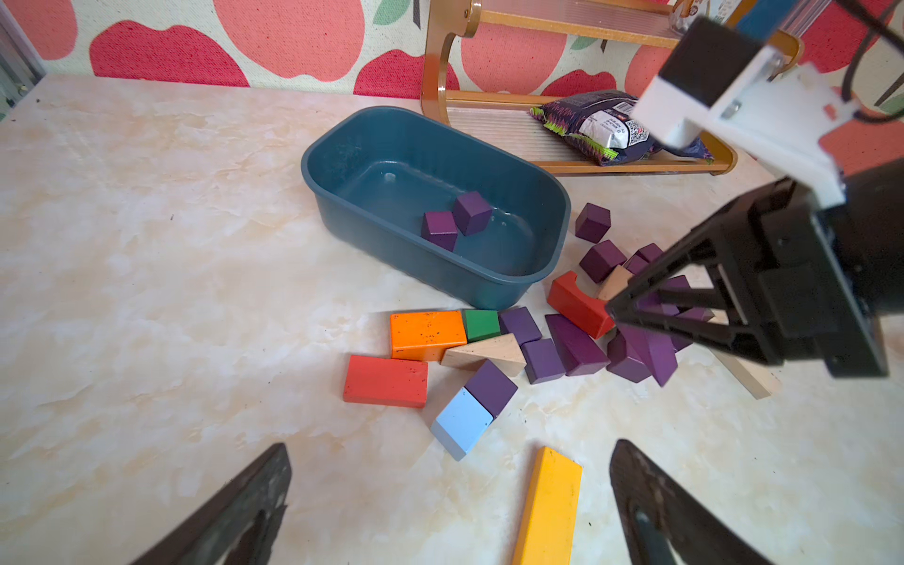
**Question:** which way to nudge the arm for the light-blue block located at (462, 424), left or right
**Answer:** Right.

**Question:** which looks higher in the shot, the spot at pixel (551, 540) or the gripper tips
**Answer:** The gripper tips.

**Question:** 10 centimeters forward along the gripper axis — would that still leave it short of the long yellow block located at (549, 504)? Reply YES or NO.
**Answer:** NO.

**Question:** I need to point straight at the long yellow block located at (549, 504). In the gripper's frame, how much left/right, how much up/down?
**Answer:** 6.8 centimeters right and 13.2 centimeters down.

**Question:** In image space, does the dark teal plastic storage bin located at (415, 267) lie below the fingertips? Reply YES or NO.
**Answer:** NO.

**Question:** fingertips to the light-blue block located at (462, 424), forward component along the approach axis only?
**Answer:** ~8.5 centimeters.

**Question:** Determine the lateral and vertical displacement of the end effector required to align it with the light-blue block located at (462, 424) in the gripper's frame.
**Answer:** 1.1 centimeters right and 9.1 centimeters down.

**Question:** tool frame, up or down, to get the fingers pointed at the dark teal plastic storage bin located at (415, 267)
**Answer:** Down.

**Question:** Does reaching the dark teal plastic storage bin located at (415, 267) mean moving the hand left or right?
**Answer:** Left.

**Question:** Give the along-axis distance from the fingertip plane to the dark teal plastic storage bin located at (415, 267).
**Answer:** ~19.7 centimeters.

